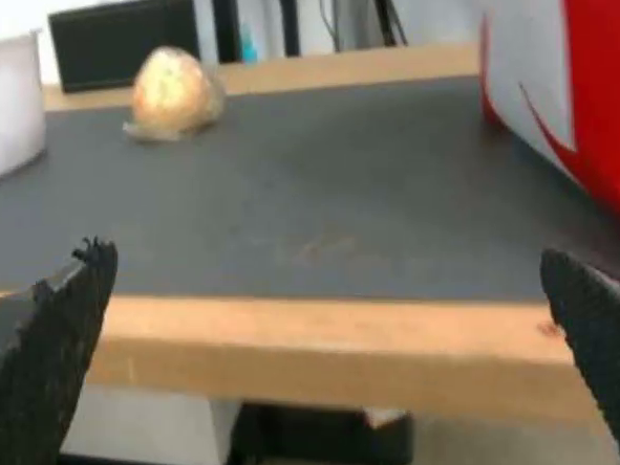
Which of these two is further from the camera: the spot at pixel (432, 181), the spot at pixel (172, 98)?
The spot at pixel (172, 98).

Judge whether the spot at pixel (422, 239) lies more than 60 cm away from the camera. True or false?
False.

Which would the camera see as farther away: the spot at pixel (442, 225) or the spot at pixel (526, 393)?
The spot at pixel (442, 225).

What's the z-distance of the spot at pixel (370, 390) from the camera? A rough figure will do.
Approx. 20 cm.

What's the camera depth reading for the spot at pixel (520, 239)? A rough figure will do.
Approx. 25 cm.

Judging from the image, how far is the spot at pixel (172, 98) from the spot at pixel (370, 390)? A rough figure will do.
Approx. 35 cm.

